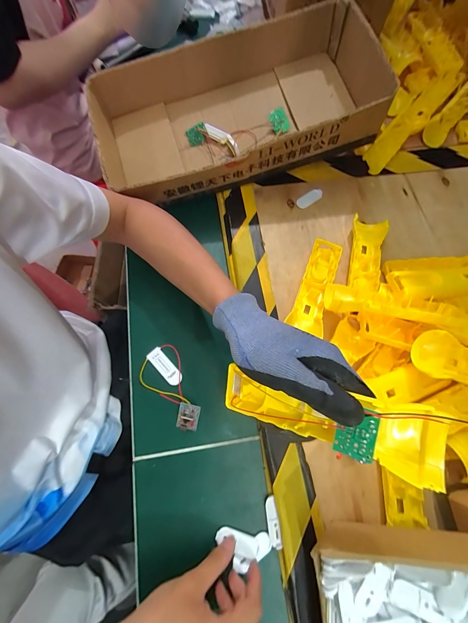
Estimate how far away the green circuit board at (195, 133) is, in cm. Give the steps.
Opposite edges: (196, 123), (201, 145)
Actual size ≈ 3.8 cm
Size in the image = √((201 - 196)² + (145 - 123)²) = 23 px
Focal length ≈ 270 px
Depth = focal length · actual size / size in the image = 270 · 3.8 / 23 = 44.6 cm
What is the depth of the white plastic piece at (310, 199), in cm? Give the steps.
Opposite edges: (296, 206), (322, 190)
Actual size ≈ 4.9 cm
Size in the image = √((322 - 296)² + (206 - 190)²) = 31 px
Depth = focal length · actual size / size in the image = 270 · 4.9 / 31 = 42.7 cm
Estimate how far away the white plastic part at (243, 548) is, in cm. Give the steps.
Opposite edges: (216, 543), (271, 543)
Actual size ≈ 6.2 cm
Size in the image = 271 - 216 = 55 px
Depth = focal length · actual size / size in the image = 270 · 6.2 / 55 = 30.4 cm
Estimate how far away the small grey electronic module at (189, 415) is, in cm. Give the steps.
Opposite edges: (189, 403), (183, 431)
Actual size ≈ 3.6 cm
Size in the image = √((189 - 183)² + (431 - 403)²) = 29 px
Depth = focal length · actual size / size in the image = 270 · 3.6 / 29 = 33.5 cm
